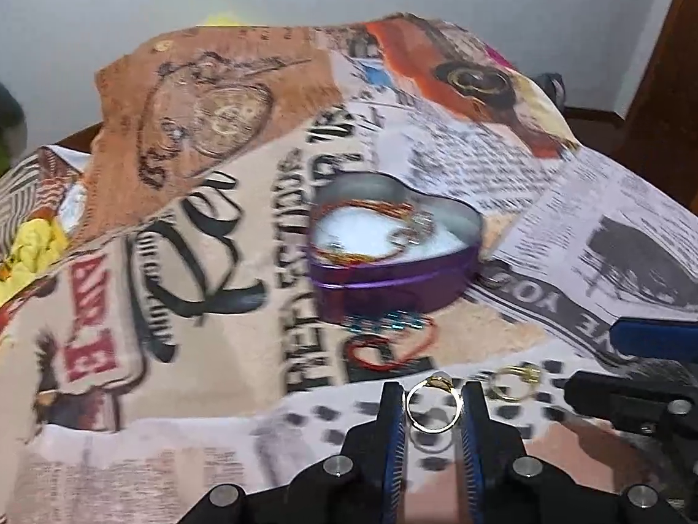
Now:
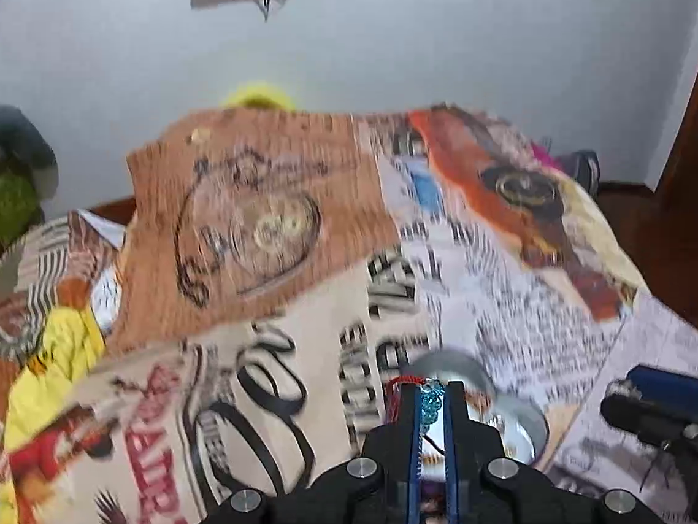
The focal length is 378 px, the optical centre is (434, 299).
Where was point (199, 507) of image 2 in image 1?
[126, 314]
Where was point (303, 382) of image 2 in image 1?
[241, 206]
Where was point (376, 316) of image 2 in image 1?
[312, 143]
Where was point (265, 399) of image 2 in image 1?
[203, 221]
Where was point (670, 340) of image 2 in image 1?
[616, 182]
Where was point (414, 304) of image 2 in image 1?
[350, 134]
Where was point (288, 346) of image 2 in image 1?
[231, 183]
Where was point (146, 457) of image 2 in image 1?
[86, 283]
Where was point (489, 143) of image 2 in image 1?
[443, 43]
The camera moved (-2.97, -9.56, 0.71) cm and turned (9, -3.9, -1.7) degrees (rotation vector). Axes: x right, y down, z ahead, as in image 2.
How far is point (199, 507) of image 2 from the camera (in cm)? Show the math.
Same point in image 1: (126, 314)
Lens distortion: too large to triangulate
Depth by eye: about 17.2 cm
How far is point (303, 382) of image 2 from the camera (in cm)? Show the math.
Same point in image 1: (241, 206)
Lens distortion: too large to triangulate
Depth by eye: about 26.5 cm
